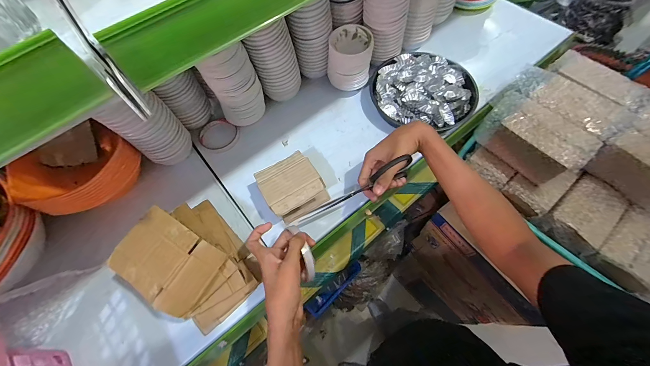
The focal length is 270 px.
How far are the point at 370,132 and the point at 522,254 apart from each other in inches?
13.11

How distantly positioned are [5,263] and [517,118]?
0.83 m

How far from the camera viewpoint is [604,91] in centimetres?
51.2

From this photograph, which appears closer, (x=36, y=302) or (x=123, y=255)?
(x=123, y=255)

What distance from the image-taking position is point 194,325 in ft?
1.37

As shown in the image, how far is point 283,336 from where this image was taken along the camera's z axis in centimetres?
31.7

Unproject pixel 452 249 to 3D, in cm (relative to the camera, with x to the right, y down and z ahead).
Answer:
(35.6, 18.6, 76.1)

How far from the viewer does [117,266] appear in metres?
0.36

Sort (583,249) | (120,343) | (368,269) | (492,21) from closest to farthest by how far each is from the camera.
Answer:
(120,343), (583,249), (492,21), (368,269)

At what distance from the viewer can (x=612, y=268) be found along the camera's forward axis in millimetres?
468

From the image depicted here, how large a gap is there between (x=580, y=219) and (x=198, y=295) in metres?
0.65

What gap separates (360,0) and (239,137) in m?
0.37

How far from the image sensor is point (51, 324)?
42.9cm

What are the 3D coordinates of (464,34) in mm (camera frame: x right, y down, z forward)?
(365, -387, 715)

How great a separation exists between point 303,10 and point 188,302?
51.3 centimetres

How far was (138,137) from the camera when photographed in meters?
0.46

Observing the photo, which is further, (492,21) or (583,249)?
(492,21)

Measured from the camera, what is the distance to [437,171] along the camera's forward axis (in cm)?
42.5

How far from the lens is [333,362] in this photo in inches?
84.22

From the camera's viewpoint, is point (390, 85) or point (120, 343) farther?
point (390, 85)

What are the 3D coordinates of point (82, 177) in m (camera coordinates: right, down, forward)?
(-0.441, -0.010, 0.495)

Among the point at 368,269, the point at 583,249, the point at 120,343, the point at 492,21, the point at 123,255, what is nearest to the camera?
the point at 123,255

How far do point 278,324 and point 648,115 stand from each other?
71.2 centimetres
